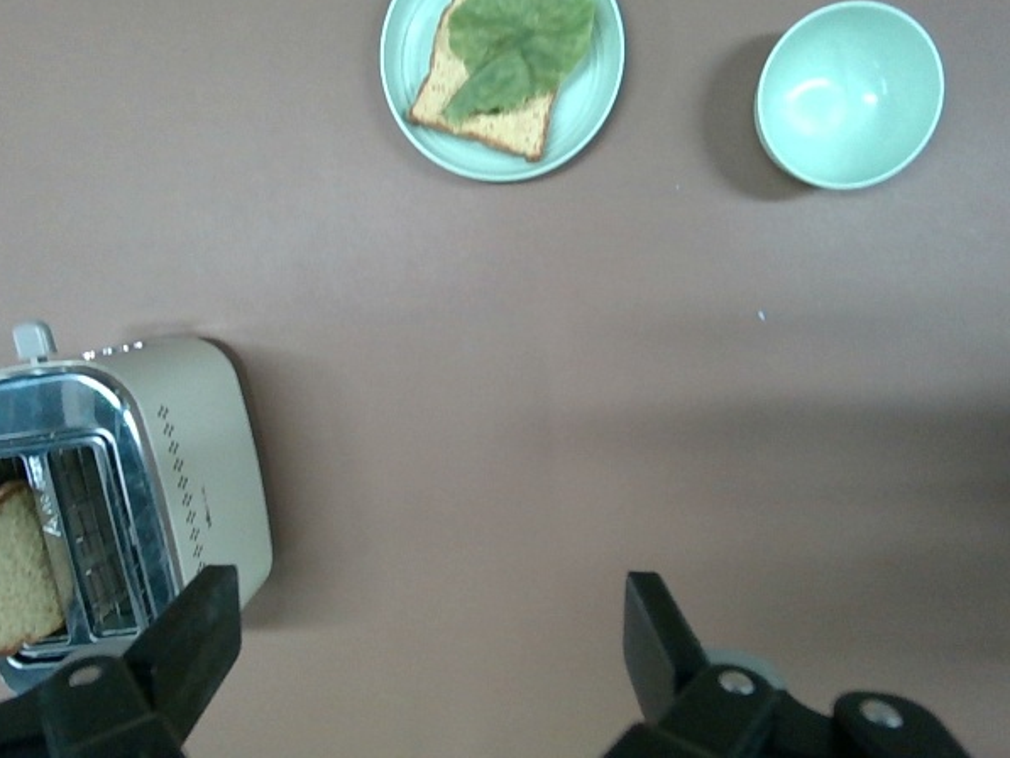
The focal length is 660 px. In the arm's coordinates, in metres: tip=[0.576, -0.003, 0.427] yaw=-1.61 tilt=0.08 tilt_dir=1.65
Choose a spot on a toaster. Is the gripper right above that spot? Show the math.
Toaster: at (127, 437)
Where the gripper would land: (499, 381)
Gap right in the image ≈ -0.242 m
Gap up in the image ≈ -0.012 m
Image right, in the arm's axes = (cos(yaw), sin(yaw)) = (cos(-1.61), sin(-1.61)) = (-0.039, -0.999)
Image up, in the arm's axes = (-sin(yaw), cos(yaw)) = (0.999, -0.039)
Move = gap right * image right + gap up * image up = -0.242 * (-0.039, -0.999) + (-0.012) * (0.999, -0.039) = (-0.003, 0.242) m
New position = tip + move = (0.576, -0.003) + (-0.003, 0.242) = (0.573, 0.239) m
Distance to move = sqrt((-0.003)^2 + 0.242^2) = 0.242 m
Lined up (within 0.02 m)? 0.242 >= 0.02, so no
